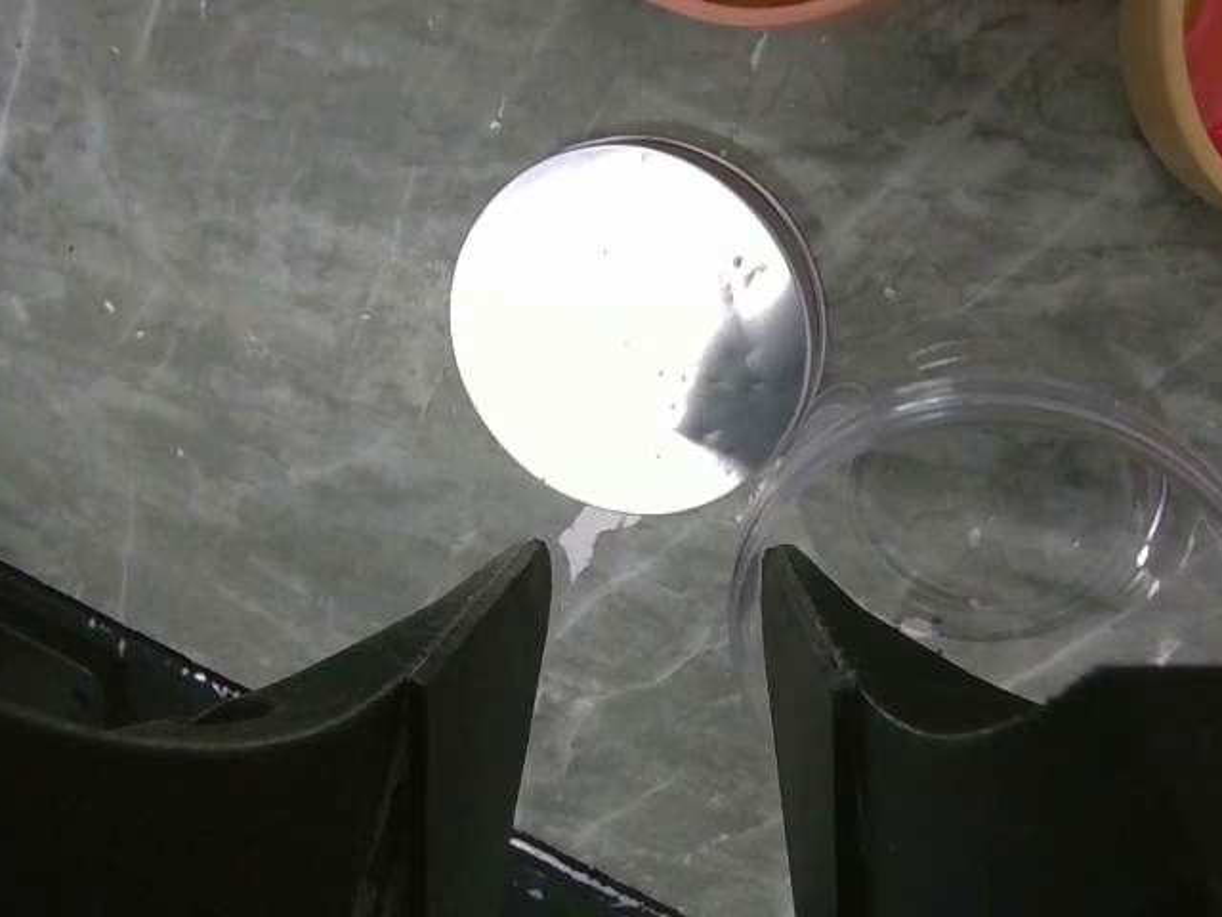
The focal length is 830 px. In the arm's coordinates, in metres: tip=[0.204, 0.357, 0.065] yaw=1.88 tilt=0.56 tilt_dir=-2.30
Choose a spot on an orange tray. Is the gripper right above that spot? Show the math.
Orange tray: at (1198, 170)
Spot straight below the gripper: (720, 469)
Offset right in the image ≈ 0.077 m
Offset up in the image ≈ 0.067 m
Image right, in the arm's axes = (cos(yaw), sin(yaw)) = (cos(1.88), sin(1.88)) = (-0.304, 0.953)
Image up, in the arm's axes = (-sin(yaw), cos(yaw)) = (-0.953, -0.304)
Move = offset right × image right + offset up × image up = 0.077 × (-0.304, 0.953) + 0.067 × (-0.953, -0.304) = (-0.087, 0.053) m
New position = tip + move = (0.204, 0.357) + (-0.087, 0.053) = (0.117, 0.410) m
Distance to move = √((-0.087)² + 0.053²) = 0.102 m
Lined up (within 0.02 m)? 0.102 ≥ 0.02, so no
